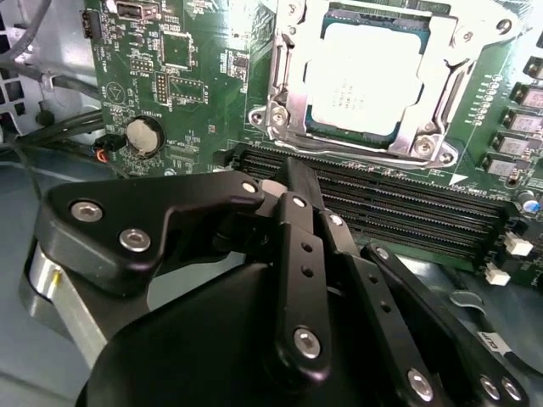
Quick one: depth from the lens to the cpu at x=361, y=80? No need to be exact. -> 15 centimeters
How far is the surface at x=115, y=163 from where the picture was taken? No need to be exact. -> 22 centimeters
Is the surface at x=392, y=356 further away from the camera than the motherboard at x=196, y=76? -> no
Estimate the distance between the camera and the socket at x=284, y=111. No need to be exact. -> 16 centimeters
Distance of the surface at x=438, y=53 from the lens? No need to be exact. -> 13 centimeters
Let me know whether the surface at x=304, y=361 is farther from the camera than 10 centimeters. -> no
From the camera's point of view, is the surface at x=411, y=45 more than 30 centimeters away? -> no
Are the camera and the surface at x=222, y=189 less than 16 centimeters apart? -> yes
